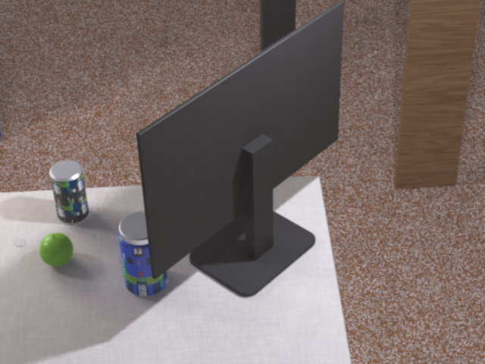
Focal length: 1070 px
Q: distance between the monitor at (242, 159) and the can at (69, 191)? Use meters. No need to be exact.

0.4 metres

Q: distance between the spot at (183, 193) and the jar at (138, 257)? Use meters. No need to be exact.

0.2 metres

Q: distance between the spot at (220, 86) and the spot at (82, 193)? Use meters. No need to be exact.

0.5 metres

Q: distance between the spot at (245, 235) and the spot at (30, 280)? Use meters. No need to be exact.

0.4 metres

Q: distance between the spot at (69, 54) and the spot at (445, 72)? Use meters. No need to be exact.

1.6 metres

